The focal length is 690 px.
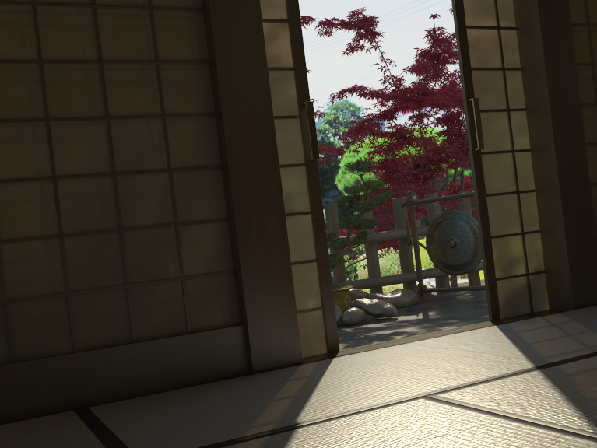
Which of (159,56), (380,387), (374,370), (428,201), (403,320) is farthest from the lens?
(428,201)

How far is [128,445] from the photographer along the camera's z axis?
6.99 ft

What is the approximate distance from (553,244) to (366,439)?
266 centimetres

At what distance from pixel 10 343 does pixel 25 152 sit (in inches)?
31.4

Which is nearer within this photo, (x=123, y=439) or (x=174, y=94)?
(x=123, y=439)

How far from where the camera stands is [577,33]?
4.38 meters

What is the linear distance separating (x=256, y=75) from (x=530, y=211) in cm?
198

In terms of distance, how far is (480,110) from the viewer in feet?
13.6

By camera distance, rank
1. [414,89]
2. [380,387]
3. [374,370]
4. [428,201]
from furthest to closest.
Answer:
1. [414,89]
2. [428,201]
3. [374,370]
4. [380,387]

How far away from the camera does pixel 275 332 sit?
3.22m

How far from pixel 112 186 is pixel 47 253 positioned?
407 millimetres

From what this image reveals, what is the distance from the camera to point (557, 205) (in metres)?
4.12

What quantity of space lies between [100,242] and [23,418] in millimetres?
793

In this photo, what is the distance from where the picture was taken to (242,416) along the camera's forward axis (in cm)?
234

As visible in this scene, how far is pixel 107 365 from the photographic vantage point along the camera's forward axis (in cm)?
292

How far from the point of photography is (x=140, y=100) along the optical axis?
312 cm

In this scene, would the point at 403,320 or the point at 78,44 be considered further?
the point at 403,320

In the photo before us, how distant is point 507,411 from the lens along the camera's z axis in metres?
2.05

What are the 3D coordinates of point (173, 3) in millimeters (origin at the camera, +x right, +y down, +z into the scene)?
(-580, -1025, 3231)

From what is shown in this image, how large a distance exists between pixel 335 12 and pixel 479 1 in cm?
681

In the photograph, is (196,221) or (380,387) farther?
(196,221)

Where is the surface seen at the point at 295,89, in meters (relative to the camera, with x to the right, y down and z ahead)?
(-0.02, -0.69, 3.60)

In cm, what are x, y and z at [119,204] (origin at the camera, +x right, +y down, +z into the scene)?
(-79, -8, 304)
